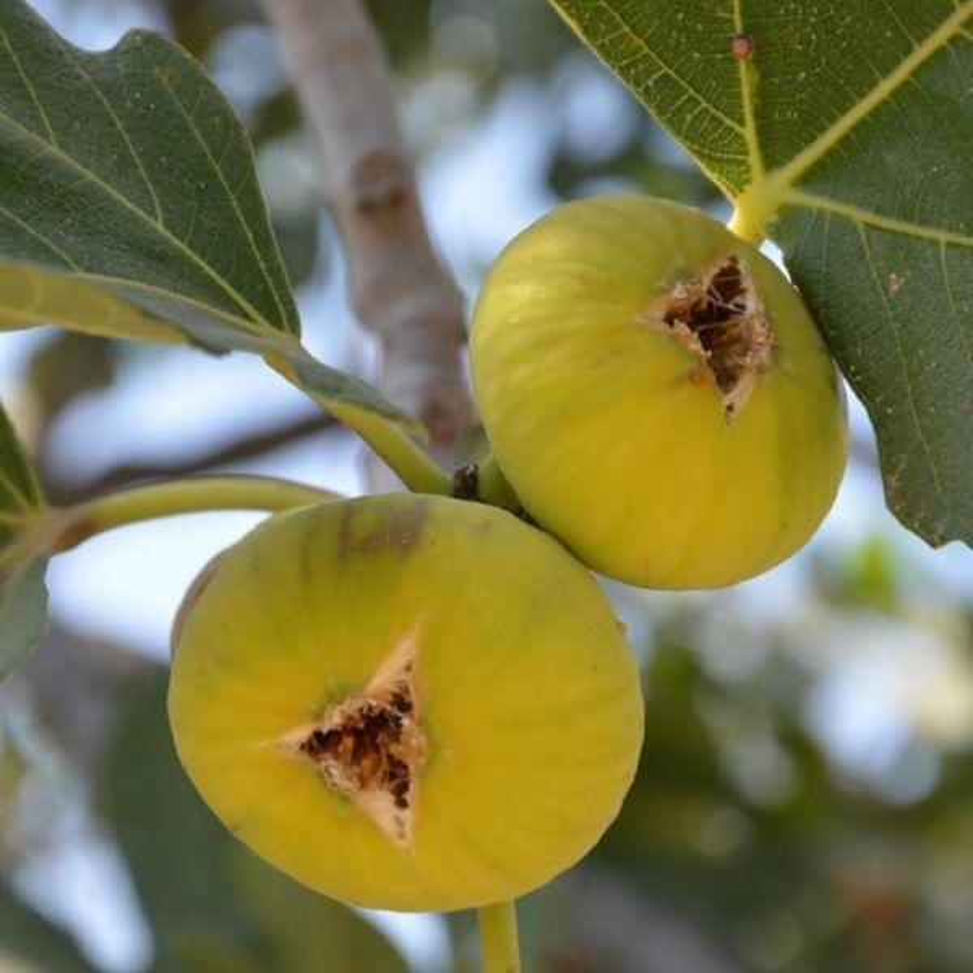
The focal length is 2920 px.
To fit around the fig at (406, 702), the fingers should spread 0.048 metres.
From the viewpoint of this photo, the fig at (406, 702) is 0.293 metres away.
